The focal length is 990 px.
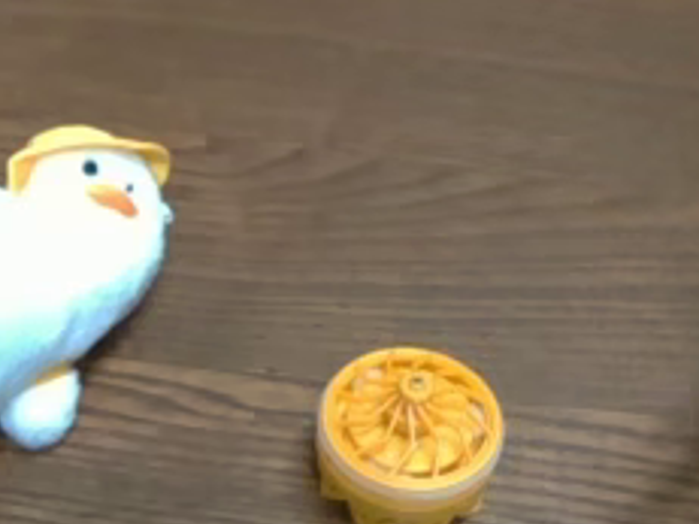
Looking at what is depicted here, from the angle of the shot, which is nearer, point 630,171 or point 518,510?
point 518,510

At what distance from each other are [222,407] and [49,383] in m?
0.051

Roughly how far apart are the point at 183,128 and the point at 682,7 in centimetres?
29.7

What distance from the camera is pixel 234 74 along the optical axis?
441 millimetres

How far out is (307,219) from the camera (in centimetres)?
37.0

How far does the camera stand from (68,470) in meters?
0.282

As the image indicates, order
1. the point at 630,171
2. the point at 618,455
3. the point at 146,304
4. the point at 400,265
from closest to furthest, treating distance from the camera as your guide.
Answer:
the point at 618,455
the point at 146,304
the point at 400,265
the point at 630,171

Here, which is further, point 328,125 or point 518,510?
point 328,125

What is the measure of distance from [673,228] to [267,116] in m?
0.174

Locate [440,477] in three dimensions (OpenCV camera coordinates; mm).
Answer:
(24, 56, 262)

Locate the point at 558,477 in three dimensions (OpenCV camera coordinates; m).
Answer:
(0.062, 0.064, 0.294)

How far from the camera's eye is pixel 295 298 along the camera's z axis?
1.115ft

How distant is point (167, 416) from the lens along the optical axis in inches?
11.76

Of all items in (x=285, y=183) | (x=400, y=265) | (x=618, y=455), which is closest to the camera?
(x=618, y=455)

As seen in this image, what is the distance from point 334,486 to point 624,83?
0.280 m

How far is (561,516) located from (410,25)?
0.280 metres

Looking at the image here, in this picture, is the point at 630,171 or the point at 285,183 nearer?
the point at 285,183

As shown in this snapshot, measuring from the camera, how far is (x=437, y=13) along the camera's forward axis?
0.500 m

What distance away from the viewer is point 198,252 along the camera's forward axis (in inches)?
13.88

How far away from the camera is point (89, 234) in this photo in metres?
0.293

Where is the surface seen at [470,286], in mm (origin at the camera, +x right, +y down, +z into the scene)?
(44, 8, 351)

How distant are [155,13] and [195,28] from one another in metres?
0.023

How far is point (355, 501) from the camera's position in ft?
0.871
